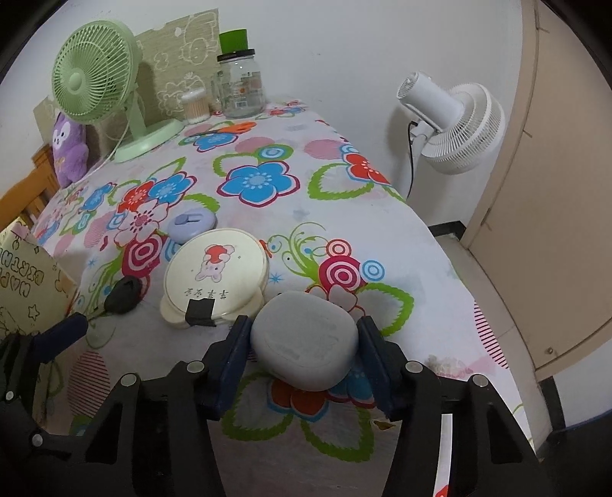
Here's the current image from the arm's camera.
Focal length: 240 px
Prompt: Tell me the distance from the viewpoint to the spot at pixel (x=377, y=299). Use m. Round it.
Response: 0.14 m

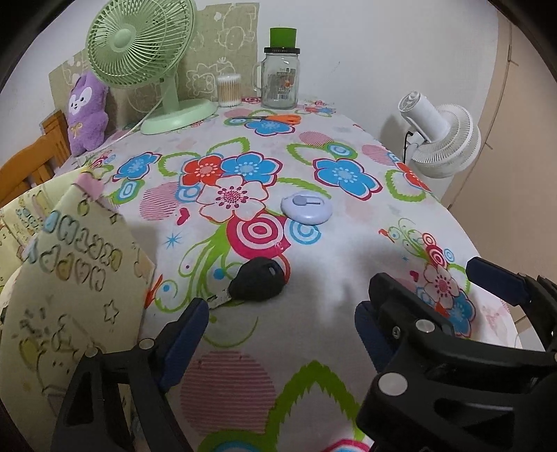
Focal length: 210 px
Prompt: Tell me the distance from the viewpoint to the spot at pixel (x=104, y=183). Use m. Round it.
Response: 0.23 m

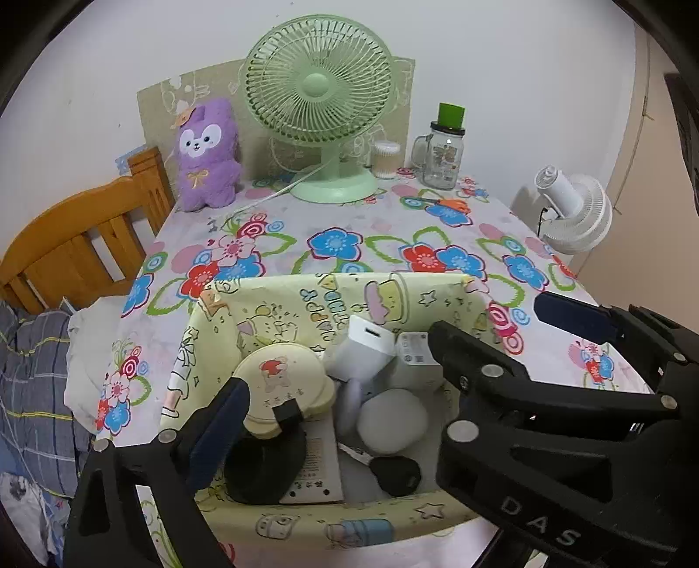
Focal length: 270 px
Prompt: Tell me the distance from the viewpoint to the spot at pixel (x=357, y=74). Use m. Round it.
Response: 0.26 m

